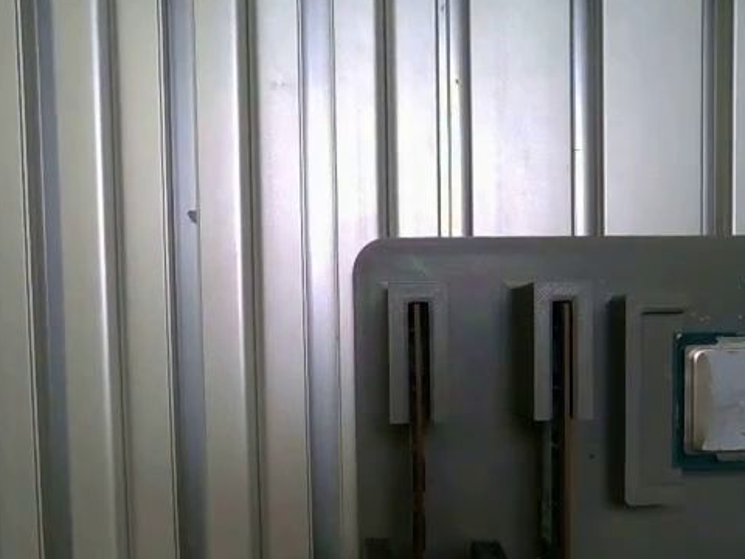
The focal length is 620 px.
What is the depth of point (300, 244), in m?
0.179
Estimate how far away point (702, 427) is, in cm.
16.4
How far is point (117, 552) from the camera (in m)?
0.182
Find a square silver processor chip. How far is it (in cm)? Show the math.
Pixel: (741, 379)
Opposite edges: (742, 339), (742, 457)
Size in the image = 457 - 339 = 118 px
Real size ≈ 3.2 cm
Depth = focal length · real size / size in the image = 620 · 3.2 / 118 = 16.8 cm
